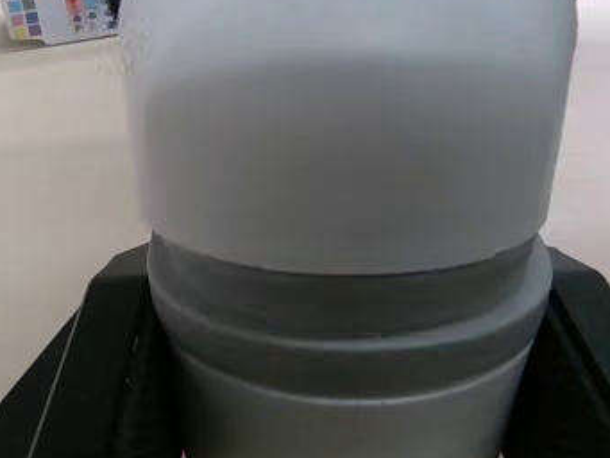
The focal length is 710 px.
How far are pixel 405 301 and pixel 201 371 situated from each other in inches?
0.83

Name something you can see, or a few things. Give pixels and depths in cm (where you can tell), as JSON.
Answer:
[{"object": "small printed box", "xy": [52, 0], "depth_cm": 36.2}, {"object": "white soap case", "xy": [347, 58]}]

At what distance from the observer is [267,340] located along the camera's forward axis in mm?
62

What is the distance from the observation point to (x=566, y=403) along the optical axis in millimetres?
69

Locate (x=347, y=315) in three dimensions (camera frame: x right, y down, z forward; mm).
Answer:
(4, 7, 61)

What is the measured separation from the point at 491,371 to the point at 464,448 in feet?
0.036

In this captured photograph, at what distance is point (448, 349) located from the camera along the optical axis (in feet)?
0.206

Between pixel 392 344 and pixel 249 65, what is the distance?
27 millimetres

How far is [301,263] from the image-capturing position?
0.059 metres

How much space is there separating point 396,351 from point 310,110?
0.022 meters

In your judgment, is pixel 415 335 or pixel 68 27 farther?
pixel 68 27

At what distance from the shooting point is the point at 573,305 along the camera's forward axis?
0.072m

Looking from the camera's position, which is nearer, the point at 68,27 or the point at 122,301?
the point at 122,301

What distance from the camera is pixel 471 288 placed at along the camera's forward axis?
0.062 meters

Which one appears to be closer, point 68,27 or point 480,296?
point 480,296

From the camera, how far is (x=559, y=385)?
0.070 meters

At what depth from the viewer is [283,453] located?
0.069m

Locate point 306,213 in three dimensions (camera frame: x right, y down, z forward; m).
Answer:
(0.000, -0.001, 0.057)
